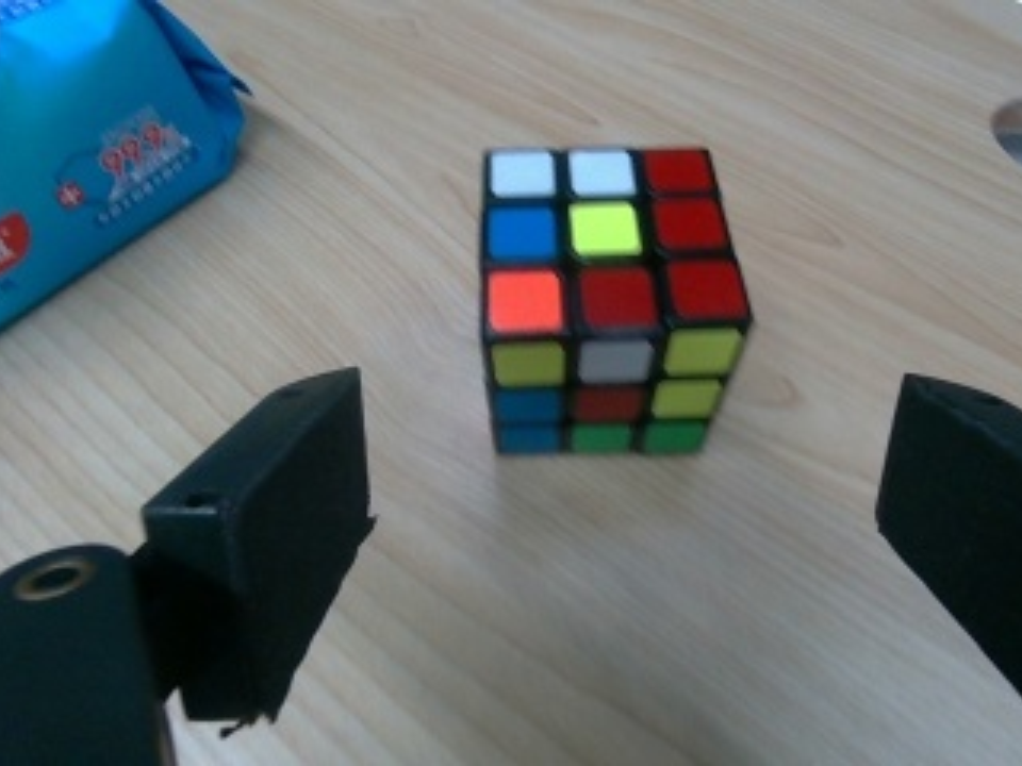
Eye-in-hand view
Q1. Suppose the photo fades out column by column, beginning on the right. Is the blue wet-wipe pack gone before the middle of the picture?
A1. no

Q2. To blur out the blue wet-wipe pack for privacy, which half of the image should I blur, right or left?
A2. left

